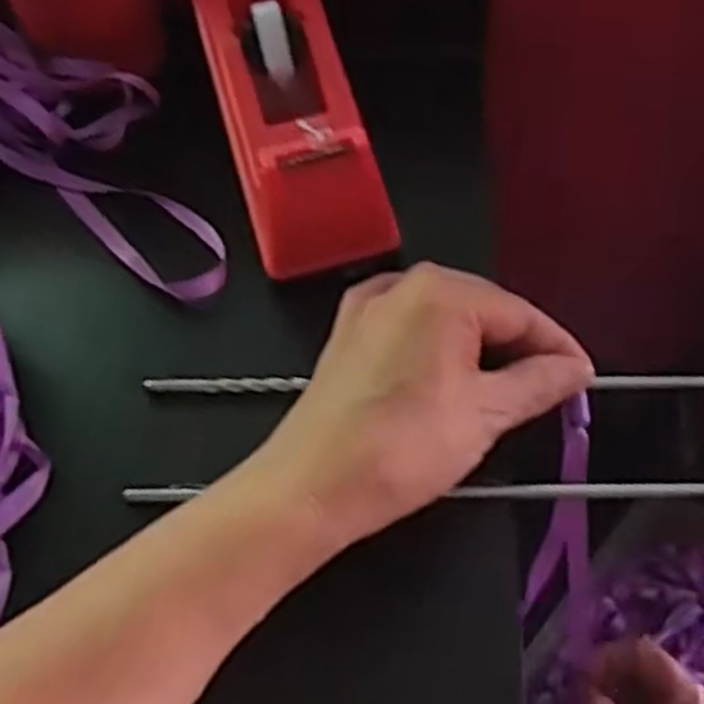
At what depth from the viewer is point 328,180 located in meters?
0.370

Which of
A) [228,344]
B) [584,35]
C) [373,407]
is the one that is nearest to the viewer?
[373,407]

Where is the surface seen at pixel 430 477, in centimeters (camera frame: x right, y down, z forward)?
(2.6, 4.2, 30.4)

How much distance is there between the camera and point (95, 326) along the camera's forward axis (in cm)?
46.5

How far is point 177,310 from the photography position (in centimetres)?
43.6

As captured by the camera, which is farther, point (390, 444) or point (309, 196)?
point (309, 196)

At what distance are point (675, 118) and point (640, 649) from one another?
311mm

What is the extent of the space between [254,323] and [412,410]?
0.575ft

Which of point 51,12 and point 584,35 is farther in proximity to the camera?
point 584,35

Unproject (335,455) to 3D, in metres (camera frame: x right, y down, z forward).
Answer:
(-0.005, 0.033, 0.293)

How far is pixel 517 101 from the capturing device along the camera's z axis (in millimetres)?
561

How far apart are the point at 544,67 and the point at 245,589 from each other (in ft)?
1.327

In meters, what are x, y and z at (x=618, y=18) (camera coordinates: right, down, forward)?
(0.164, -0.205, 0.555)

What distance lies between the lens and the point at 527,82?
1.841 ft

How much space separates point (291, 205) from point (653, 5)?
1.032 ft

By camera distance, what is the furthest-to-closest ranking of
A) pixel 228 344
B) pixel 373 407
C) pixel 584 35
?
pixel 584 35
pixel 228 344
pixel 373 407

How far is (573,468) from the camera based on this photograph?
359 mm

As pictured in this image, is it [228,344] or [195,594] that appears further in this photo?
[228,344]

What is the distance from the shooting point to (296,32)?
40.9 cm

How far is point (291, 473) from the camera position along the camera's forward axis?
0.292 meters

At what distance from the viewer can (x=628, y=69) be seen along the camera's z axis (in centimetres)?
55.6

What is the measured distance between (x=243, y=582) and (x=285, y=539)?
1.8cm

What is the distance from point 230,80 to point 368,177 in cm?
8.5
